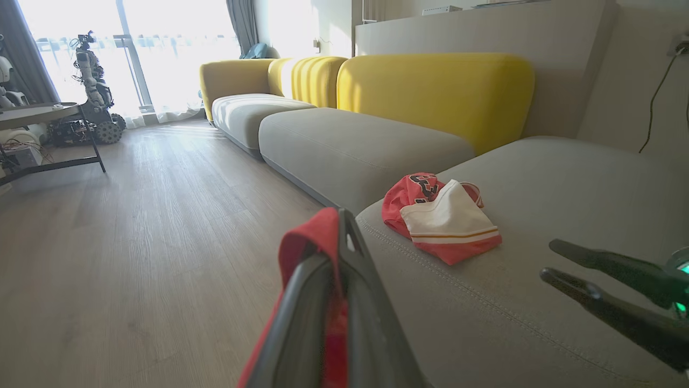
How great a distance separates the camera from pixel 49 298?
818mm

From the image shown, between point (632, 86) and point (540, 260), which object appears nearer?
point (540, 260)

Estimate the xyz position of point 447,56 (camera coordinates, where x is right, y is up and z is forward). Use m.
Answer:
(0.486, 0.599, 1.206)

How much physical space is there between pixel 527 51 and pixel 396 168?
90.6 centimetres

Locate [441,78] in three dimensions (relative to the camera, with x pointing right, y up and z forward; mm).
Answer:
(455, 493, 1203)

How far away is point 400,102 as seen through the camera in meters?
1.409

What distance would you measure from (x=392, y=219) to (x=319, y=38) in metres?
2.418

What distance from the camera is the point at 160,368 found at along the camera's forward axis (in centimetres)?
62.5

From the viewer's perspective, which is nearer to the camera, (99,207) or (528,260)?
(528,260)

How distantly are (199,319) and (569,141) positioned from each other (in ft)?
4.856

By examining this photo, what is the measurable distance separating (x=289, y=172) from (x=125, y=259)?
78.2 centimetres

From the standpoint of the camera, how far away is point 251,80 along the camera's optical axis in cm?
269.9

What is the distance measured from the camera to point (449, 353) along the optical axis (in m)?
0.434

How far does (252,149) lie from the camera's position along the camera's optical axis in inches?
72.11

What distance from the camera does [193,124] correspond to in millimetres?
3124

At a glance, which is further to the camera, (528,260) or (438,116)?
(438,116)

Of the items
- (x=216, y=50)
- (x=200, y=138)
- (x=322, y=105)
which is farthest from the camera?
(x=216, y=50)

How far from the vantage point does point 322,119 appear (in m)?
1.367

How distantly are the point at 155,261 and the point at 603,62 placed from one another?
2026 millimetres

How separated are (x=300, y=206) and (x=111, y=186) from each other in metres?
1.261

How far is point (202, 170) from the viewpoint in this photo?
1801 mm

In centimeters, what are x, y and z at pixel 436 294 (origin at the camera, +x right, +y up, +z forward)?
(16.0, -18.3, 44.2)

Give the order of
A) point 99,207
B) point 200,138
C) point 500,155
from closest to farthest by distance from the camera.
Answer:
1. point 500,155
2. point 99,207
3. point 200,138
